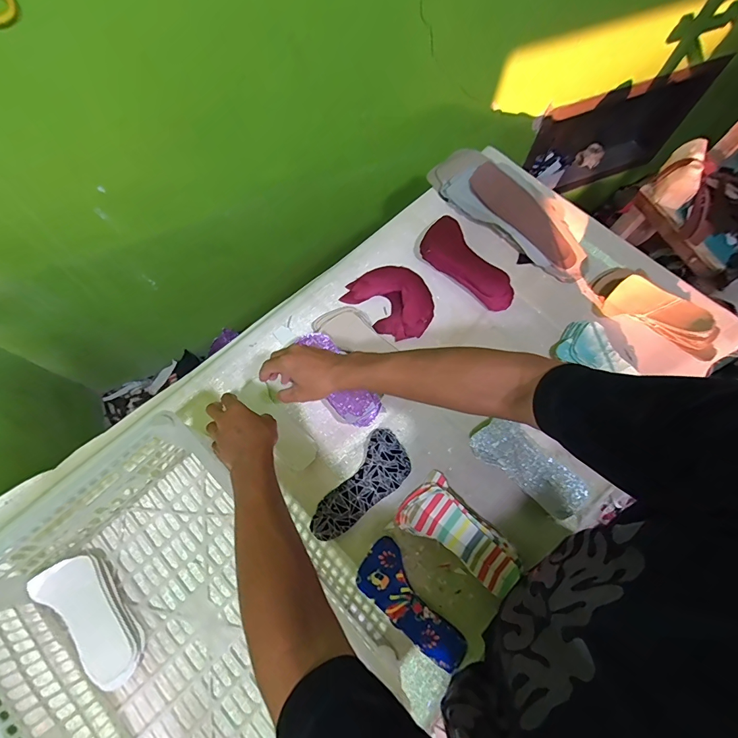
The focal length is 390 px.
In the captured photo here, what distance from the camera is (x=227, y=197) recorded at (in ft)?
2.886

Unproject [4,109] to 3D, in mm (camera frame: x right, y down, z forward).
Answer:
(-590, -419, 632)

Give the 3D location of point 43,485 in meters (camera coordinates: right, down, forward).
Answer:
(-0.507, 0.182, 0.608)

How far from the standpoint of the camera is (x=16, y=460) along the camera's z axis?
0.894 m

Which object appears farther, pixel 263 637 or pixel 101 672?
pixel 101 672

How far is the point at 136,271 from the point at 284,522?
0.866 meters

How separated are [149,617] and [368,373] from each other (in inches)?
17.82

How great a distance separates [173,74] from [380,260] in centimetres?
49.8

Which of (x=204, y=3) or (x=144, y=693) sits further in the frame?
(x=204, y=3)

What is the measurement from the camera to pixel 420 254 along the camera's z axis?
2.389ft

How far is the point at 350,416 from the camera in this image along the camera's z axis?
1.990 ft

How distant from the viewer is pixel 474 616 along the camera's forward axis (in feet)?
1.784

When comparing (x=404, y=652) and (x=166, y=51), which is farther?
(x=166, y=51)

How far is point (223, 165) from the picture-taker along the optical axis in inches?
32.57

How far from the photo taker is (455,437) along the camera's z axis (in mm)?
633

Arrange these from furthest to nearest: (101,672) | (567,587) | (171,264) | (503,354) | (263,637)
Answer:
(171,264), (101,672), (503,354), (567,587), (263,637)

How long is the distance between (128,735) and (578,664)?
55.8cm

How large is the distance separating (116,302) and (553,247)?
1.067m

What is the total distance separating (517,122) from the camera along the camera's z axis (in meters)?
1.019

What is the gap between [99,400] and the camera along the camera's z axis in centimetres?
130.5

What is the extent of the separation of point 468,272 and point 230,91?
1.840ft

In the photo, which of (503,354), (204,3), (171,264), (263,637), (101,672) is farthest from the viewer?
(171,264)

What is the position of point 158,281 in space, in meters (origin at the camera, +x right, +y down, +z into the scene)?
(-0.560, -0.232, 1.039)
